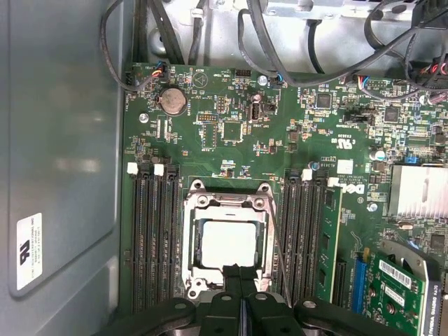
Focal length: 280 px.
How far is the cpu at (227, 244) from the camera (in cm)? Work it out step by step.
Actual size: about 4.6 cm
Edges: (201, 244), (255, 246)
Size in pixels = sqrt((255 - 201)^2 + (246 - 244)^2) = 54 px
Depth = focal length * actual size / size in pixels = 280 * 4.6 / 54 = 23.9 cm
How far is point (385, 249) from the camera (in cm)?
21.3
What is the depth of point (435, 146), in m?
0.237
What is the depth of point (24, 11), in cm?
11.0
